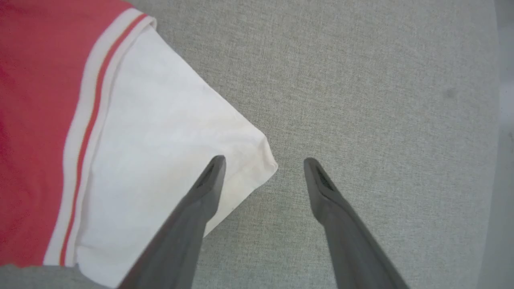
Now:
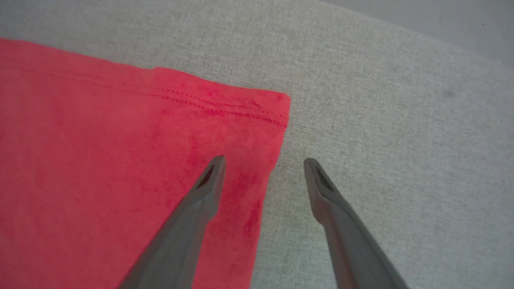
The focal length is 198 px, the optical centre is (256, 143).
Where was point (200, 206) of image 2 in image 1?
on the gripper
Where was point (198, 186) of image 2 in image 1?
on the gripper
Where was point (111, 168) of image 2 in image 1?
out of view
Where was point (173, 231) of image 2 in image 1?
on the gripper
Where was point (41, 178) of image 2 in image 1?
out of view
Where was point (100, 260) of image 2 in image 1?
out of view
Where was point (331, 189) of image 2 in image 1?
on the gripper
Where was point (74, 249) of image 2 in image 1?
out of view
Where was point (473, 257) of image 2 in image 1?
out of view
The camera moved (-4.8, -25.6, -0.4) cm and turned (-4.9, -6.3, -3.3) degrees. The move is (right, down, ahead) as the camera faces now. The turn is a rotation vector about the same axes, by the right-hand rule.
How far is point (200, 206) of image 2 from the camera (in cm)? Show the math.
Match in image 1: it moves with the camera, so can't triangulate
Depth ≈ 7.5 cm
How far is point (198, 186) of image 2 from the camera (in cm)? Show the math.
Match in image 1: it moves with the camera, so can't triangulate
Depth ≈ 8.5 cm
